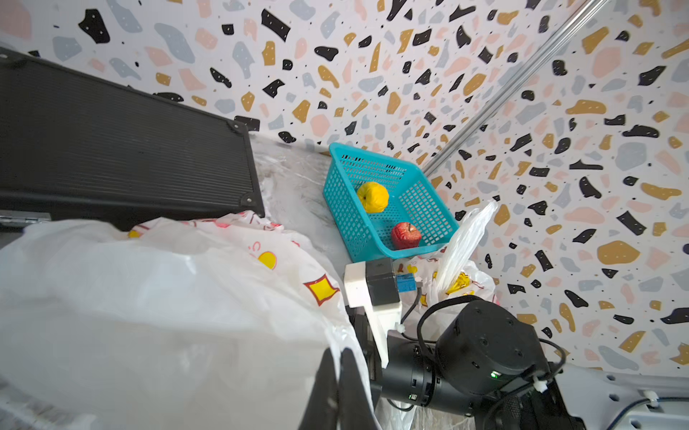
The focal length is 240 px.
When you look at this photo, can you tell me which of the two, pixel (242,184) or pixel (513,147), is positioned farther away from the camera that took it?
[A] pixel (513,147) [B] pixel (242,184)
A
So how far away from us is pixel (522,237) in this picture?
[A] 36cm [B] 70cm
B
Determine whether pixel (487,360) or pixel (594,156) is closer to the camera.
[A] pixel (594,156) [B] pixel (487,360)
B
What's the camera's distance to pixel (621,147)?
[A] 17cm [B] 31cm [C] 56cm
C
